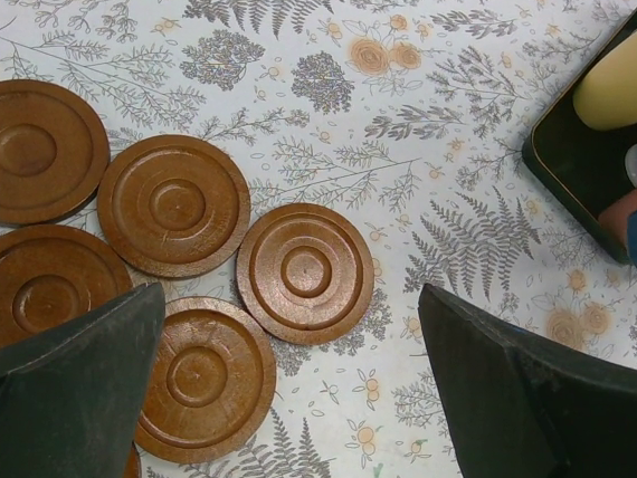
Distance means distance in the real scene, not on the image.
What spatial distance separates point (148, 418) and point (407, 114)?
1.090 ft

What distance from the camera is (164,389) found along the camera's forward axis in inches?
11.26

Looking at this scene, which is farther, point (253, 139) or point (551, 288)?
point (551, 288)

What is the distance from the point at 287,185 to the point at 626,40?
0.339 m

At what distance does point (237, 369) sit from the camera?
11.93 inches

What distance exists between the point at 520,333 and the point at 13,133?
0.338 meters

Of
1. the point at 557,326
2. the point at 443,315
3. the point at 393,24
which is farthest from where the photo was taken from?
the point at 393,24

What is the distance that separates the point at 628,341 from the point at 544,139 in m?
0.211

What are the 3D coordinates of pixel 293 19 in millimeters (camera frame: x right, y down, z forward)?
(-23, -202, 402)

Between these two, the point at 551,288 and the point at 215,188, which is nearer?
the point at 215,188

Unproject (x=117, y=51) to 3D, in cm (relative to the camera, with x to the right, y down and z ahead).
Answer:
(-16.1, -15.0, 34.2)

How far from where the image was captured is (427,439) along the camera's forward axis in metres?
0.342

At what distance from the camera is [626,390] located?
0.209 feet

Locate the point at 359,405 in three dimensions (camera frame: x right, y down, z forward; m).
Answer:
(0.031, 0.126, 0.332)

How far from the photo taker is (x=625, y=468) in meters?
0.062

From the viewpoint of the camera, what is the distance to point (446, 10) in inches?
18.26

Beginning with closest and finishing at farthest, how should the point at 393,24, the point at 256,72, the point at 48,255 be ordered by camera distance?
the point at 48,255 → the point at 256,72 → the point at 393,24

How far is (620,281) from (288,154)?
35.0cm

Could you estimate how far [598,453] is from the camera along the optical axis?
0.065 metres

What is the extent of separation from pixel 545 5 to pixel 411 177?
11.85 inches

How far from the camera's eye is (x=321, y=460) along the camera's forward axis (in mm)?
313

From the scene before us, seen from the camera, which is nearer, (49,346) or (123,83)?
(49,346)

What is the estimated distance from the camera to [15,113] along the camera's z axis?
0.297 m
